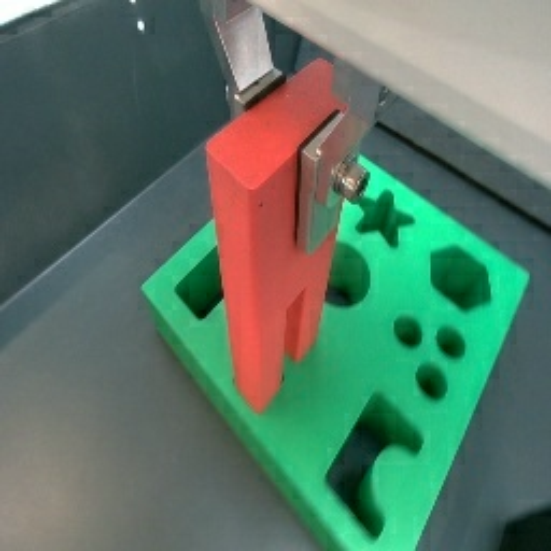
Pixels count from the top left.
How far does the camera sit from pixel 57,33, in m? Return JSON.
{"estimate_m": 0.287}
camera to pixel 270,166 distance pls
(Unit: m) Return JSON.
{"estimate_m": 0.107}
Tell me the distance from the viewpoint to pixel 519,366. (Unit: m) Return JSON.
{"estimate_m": 0.295}
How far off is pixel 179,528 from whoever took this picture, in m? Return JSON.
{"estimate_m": 0.235}
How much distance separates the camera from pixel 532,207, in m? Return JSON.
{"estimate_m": 0.373}
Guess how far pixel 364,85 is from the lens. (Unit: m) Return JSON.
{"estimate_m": 0.094}
